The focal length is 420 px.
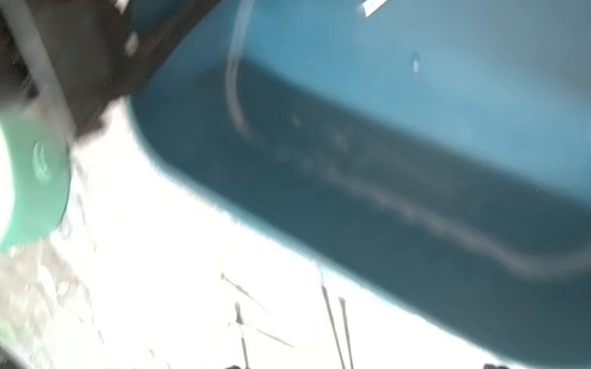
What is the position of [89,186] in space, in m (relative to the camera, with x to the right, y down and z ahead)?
(-0.154, 0.000, 0.361)

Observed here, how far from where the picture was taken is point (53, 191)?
0.361 metres

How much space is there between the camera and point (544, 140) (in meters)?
0.172

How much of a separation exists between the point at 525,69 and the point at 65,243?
37.3cm

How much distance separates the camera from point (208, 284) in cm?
30.9

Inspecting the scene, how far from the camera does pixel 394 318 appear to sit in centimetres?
23.4

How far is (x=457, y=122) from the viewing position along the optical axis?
0.192 m

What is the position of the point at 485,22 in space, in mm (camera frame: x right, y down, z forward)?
(89, -71, 178)

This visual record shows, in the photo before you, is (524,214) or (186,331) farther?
(186,331)

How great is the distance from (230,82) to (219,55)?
0.016 metres

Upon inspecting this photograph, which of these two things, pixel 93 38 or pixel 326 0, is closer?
pixel 93 38

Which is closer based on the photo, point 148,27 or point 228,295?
point 148,27

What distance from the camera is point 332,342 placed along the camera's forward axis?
25.9 cm

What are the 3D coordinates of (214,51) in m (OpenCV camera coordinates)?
(-0.044, -0.072, 0.249)

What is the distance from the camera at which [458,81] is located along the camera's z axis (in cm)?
18.9

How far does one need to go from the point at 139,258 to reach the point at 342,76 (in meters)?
0.211

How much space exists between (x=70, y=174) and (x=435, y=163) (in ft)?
0.974

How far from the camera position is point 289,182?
0.224 meters

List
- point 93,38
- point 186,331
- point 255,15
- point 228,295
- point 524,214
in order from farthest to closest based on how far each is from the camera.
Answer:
point 186,331, point 228,295, point 255,15, point 524,214, point 93,38

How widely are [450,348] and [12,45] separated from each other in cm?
22.6

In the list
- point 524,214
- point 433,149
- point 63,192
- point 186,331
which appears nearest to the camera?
point 524,214

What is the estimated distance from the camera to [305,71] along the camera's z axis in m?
0.235
